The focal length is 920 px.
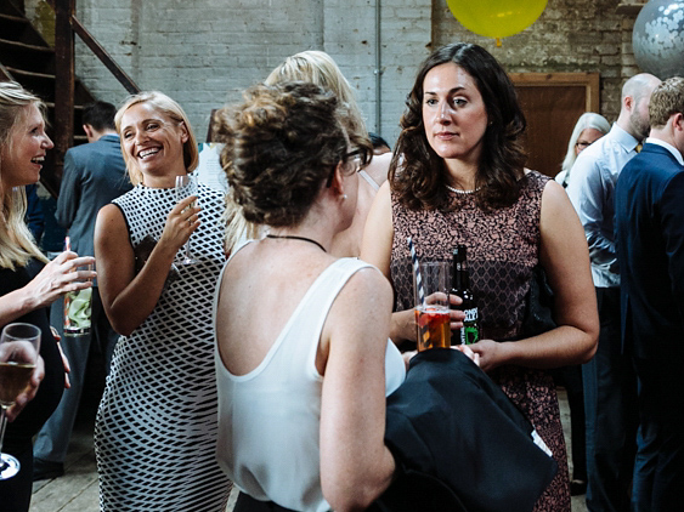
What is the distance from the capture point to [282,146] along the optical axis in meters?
1.47

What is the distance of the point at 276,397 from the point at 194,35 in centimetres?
733

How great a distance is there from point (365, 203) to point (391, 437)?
1.36 m

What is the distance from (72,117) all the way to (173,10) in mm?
2146

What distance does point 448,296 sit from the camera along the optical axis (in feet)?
5.51

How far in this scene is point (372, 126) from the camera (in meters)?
8.02

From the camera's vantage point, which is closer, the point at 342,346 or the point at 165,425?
the point at 342,346

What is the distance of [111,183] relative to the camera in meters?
4.62

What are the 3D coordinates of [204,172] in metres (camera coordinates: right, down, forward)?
(-0.59, -0.37, 4.05)

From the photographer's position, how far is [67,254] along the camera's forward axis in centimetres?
206

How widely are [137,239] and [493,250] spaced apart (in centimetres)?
94

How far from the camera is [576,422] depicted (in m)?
4.33

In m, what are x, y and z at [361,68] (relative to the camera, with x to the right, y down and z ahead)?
(0.17, -1.66, 8.02)

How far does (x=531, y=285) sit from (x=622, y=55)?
632 centimetres

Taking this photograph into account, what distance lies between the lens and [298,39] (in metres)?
8.24

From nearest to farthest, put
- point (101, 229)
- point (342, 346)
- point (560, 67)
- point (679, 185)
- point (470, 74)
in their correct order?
point (342, 346)
point (470, 74)
point (101, 229)
point (679, 185)
point (560, 67)

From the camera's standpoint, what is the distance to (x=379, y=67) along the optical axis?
8.01 m

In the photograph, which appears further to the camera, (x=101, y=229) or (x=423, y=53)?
(x=423, y=53)

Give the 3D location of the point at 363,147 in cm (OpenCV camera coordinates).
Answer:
(4, -19, 163)

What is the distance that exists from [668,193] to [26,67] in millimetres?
6045

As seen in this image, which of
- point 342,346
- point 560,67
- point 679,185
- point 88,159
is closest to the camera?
point 342,346

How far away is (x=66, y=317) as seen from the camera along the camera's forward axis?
226 centimetres
